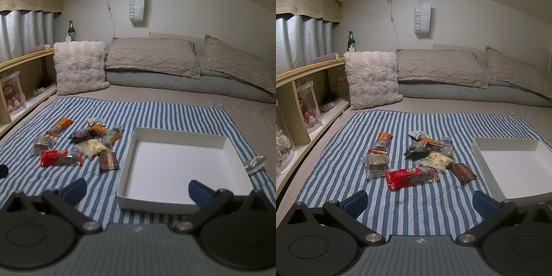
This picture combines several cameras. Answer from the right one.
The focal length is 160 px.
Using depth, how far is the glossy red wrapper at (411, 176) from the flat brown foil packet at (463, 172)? It's about 15.0 centimetres.
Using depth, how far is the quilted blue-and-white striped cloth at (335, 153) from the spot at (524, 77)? It's about 147.9 centimetres.
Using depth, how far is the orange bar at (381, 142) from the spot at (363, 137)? It's about 10.2 centimetres.
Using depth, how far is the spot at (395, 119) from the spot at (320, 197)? It's about 51.3 centimetres.
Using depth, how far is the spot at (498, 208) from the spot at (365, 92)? It's about 90.7 centimetres.
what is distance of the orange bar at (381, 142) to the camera 53.4 centimetres, roughly.
